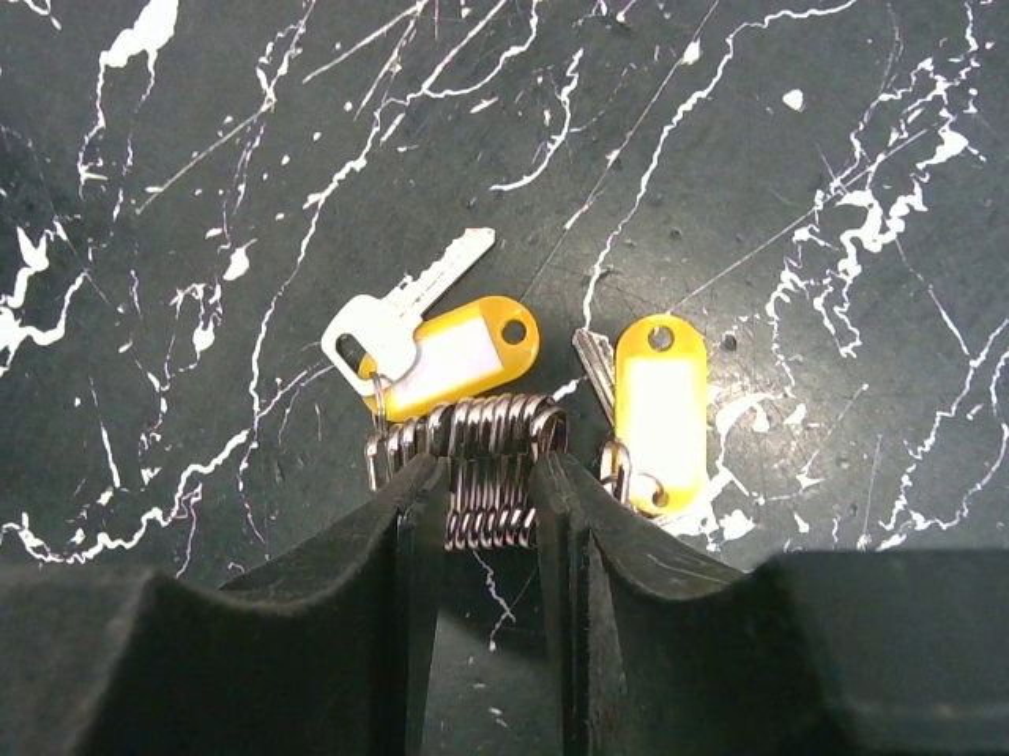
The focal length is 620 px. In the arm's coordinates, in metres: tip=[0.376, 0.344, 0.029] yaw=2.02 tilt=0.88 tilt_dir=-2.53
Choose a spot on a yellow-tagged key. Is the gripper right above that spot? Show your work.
Yellow-tagged key: at (481, 345)
Where the gripper would land: (471, 453)
Gap right in the image ≈ 0.001 m
Gap up in the image ≈ 0.026 m
Image right, in the arm's axes = (cos(yaw), sin(yaw)) = (cos(2.02), sin(2.02)) = (-0.434, 0.901)
Image up, in the arm's axes = (-sin(yaw), cos(yaw)) = (-0.901, -0.434)
Move = gap right · image right + gap up · image up = 0.001 · (-0.434, 0.901) + 0.026 · (-0.901, -0.434) = (-0.024, -0.010) m
Goal = tip + move = (0.376, 0.344) + (-0.024, -0.010) = (0.352, 0.334) m
Distance to move = √((-0.024)² + (-0.010)²) = 0.026 m
Lined up (within 0.02 m)? 0.026 ≥ 0.02, so no
